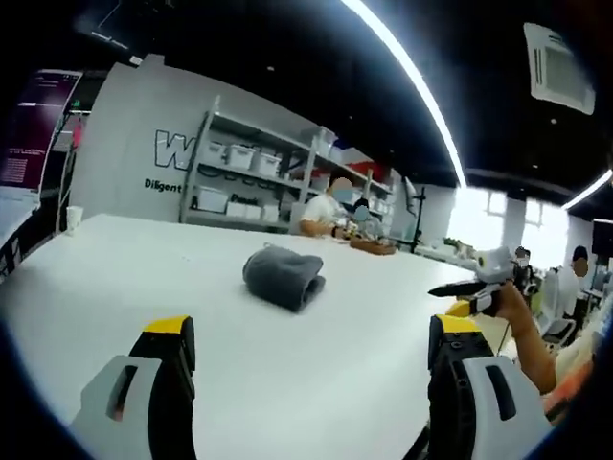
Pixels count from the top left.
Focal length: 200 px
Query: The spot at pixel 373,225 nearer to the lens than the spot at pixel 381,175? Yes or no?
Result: yes
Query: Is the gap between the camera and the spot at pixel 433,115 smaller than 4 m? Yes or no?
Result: yes
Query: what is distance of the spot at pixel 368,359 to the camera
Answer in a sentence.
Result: The spot at pixel 368,359 has a depth from the camera of 0.25 m.
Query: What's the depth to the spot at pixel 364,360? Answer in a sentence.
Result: From the lens, the spot at pixel 364,360 is about 0.25 m away.
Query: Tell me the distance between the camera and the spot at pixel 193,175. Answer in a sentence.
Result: The camera sees the spot at pixel 193,175 at a depth of 1.79 m.
